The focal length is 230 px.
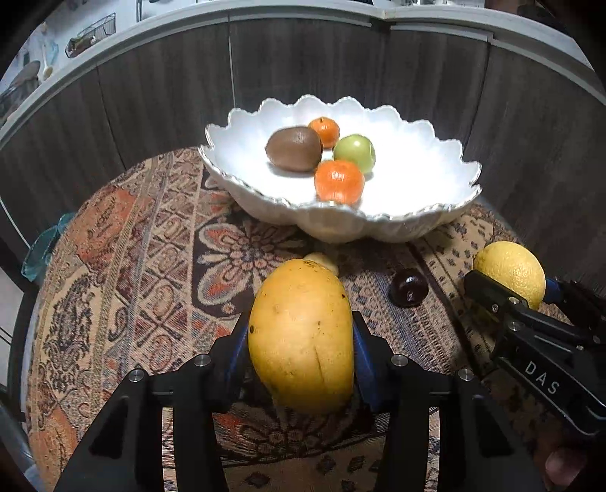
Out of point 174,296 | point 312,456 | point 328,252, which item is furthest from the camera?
point 328,252

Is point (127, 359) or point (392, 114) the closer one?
point (127, 359)

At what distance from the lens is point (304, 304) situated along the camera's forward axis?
95 mm

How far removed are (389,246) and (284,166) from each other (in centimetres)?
13.6

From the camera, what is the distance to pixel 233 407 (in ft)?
0.358

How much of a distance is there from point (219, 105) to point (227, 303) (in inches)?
24.22

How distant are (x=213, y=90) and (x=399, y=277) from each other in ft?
2.145

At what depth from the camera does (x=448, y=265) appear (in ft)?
0.576

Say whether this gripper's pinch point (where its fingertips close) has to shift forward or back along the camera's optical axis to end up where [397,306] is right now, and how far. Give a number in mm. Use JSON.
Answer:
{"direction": "forward", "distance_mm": 24}

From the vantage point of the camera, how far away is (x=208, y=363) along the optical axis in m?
0.074

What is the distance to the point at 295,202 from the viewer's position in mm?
219

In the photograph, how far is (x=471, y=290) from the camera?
0.386ft

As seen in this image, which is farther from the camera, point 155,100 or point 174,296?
point 155,100

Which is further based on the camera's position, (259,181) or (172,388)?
(259,181)

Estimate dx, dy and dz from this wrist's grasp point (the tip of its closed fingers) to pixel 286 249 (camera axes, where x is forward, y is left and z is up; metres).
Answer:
(0.056, 0.011, 0.041)

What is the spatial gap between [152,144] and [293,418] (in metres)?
0.762

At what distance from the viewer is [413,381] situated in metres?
0.062

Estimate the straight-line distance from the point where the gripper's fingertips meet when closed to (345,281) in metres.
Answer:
0.054

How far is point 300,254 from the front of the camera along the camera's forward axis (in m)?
0.184

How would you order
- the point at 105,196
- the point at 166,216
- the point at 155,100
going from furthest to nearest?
the point at 155,100 > the point at 105,196 > the point at 166,216

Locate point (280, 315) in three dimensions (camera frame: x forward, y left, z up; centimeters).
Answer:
(9.3, 0.8, -2.4)

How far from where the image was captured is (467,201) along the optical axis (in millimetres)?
131

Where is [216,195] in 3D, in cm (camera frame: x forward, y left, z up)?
(23.3, 9.0, 6.6)

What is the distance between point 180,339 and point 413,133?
345 mm

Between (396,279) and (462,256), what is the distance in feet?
0.309

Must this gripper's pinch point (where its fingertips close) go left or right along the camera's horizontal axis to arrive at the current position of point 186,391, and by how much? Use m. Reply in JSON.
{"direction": "left", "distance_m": 0.036}

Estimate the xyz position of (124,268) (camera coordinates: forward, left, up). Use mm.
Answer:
(167, 159, -10)
